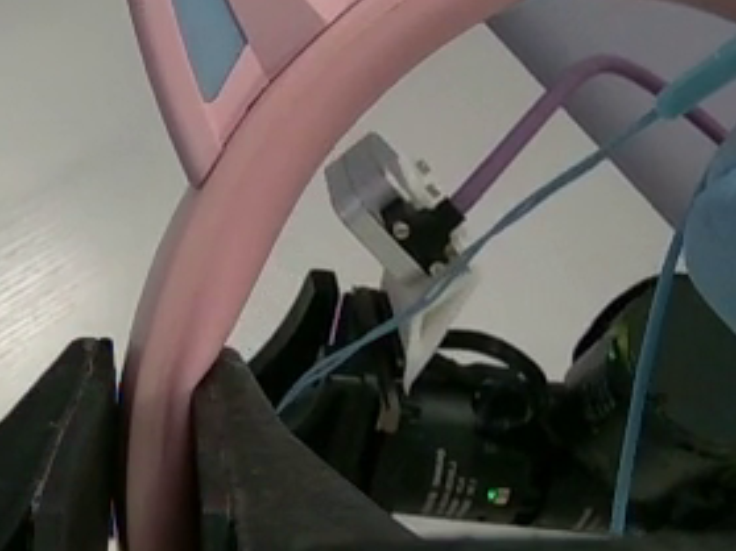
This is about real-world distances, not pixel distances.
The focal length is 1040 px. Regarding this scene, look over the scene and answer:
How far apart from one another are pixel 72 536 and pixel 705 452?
27.9cm

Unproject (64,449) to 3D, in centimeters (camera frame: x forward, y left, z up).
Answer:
(9.8, 3.0, -1.7)

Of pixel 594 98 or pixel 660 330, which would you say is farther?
pixel 594 98

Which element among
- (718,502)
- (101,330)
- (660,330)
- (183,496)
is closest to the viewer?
(183,496)

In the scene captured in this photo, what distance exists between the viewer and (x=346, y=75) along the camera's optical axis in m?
0.135

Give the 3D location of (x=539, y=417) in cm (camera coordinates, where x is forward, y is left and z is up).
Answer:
(38.6, -6.0, -5.1)

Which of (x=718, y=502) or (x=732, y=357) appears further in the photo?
(x=718, y=502)

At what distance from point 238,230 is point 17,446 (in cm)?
4.3

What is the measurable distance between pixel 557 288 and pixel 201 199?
25.48 inches

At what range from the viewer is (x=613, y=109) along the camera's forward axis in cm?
83.0

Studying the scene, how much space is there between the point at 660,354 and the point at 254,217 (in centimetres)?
23.2

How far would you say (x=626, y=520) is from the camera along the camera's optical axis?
0.386 meters

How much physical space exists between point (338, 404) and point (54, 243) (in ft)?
0.974

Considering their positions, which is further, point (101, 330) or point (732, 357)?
point (101, 330)

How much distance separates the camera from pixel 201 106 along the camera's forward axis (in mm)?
131

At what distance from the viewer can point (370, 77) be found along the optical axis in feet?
0.451

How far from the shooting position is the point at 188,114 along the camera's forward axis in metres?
0.131

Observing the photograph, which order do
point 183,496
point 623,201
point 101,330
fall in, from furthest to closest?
point 623,201, point 101,330, point 183,496

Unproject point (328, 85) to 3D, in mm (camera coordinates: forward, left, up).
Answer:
(134, 5, 25)

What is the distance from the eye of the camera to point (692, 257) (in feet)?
0.633

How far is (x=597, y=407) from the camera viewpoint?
0.353 metres

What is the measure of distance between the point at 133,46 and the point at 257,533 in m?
0.637

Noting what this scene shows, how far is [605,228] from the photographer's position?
80.6 cm
